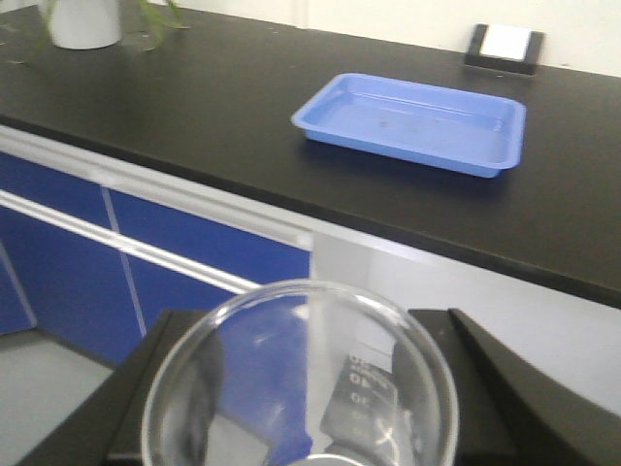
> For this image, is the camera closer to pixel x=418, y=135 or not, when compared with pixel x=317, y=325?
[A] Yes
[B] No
[B] No
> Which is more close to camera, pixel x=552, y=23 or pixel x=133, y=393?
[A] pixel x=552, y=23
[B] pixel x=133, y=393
[B] pixel x=133, y=393
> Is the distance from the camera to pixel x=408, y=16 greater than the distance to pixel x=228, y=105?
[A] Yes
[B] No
[A] Yes
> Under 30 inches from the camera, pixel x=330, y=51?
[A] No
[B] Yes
[A] No
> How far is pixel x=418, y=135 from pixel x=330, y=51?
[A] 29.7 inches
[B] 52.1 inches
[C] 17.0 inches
[C] 17.0 inches
